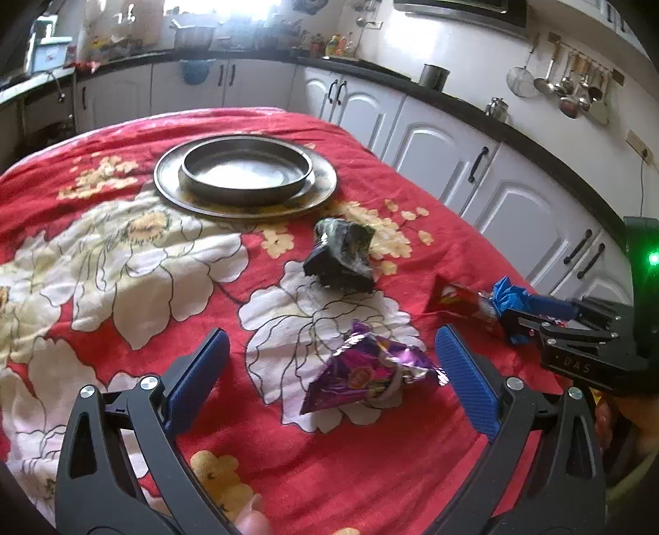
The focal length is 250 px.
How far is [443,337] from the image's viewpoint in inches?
4.26

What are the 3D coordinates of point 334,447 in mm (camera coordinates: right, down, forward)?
(2, 89, 98)

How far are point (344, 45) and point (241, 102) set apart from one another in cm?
84.9

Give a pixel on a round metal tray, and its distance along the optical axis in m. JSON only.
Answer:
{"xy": [325, 189], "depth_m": 0.246}

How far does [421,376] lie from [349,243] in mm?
104

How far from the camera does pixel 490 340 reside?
0.173 m

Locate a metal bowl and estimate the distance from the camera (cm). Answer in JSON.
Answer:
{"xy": [246, 170], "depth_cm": 25.4}

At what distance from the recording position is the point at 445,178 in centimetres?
75.1

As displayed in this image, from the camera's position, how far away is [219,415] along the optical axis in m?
0.093

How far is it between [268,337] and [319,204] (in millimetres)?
134

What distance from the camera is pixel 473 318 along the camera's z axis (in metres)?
0.174

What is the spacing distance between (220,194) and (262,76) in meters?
1.381

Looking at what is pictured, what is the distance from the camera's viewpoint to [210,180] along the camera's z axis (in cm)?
22.7

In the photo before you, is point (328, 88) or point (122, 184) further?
point (328, 88)

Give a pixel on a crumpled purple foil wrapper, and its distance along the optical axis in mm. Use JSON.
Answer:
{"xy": [370, 372], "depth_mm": 109}

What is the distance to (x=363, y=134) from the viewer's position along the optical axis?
985mm

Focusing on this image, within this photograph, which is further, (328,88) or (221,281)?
(328,88)

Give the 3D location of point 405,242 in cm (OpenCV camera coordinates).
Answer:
(7.1, -1.8, 23.1)

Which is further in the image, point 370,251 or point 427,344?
point 370,251

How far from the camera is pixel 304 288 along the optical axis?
16.2 centimetres
